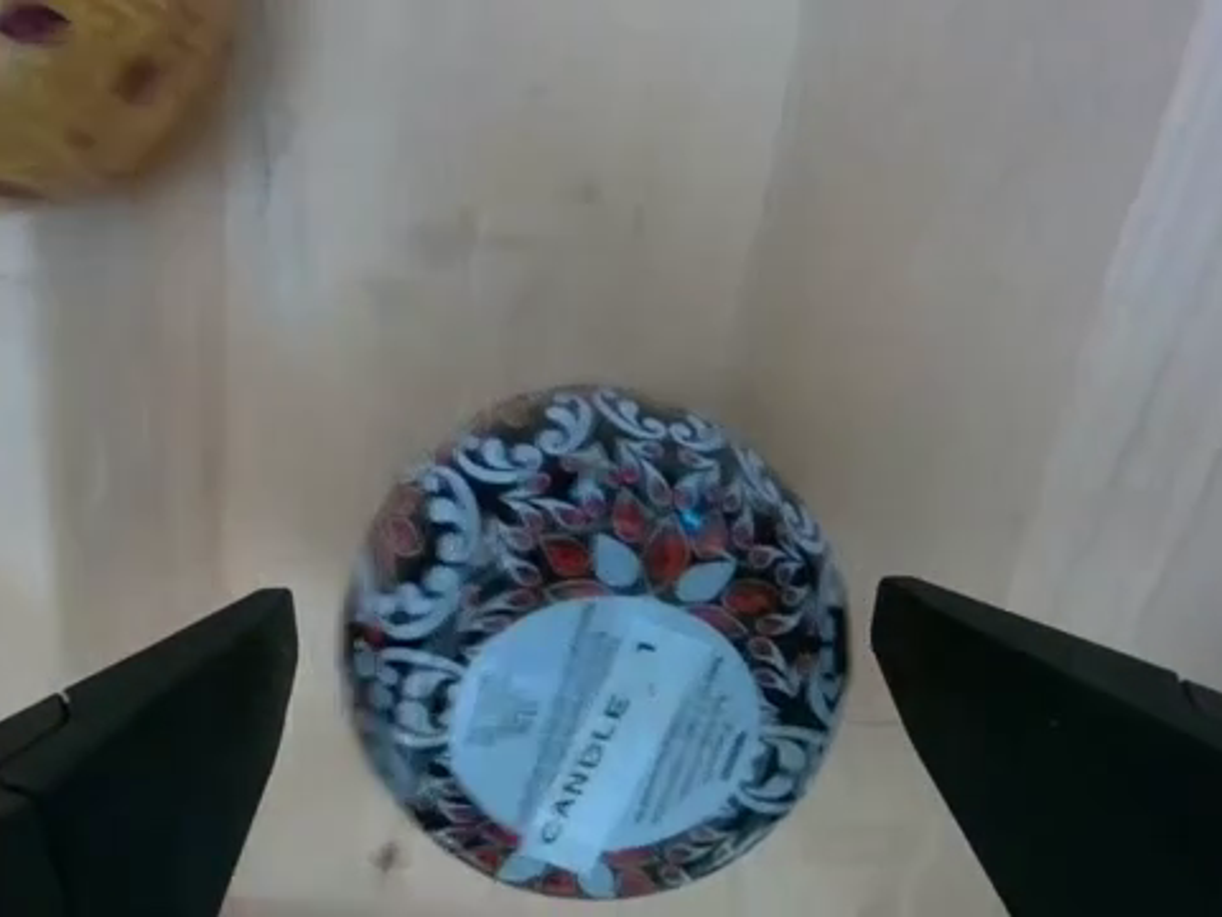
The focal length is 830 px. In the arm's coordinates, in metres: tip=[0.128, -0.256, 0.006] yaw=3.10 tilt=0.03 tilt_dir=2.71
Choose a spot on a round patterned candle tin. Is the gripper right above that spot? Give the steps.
Round patterned candle tin: at (594, 615)
Where the gripper would land: (579, 609)
Gap right in the image ≈ -0.002 m
Gap up in the image ≈ 0.015 m
Image right, in the arm's axes = (cos(yaw), sin(yaw)) = (cos(3.10), sin(3.10)) = (-0.999, 0.042)
Image up, in the arm's axes = (-sin(yaw), cos(yaw)) = (-0.042, -0.999)
Move = gap right × image right + gap up × image up = -0.002 × (-0.999, 0.042) + 0.015 × (-0.042, -0.999) = (0.001, -0.015) m
Target = tip + move = (0.128, -0.256) + (0.001, -0.015) = (0.129, -0.271) m
Length of the move = √(0.001² + (-0.015)²) = 0.015 m
Lined up (within 0.02 m)? 0.015 < 0.02, so yes
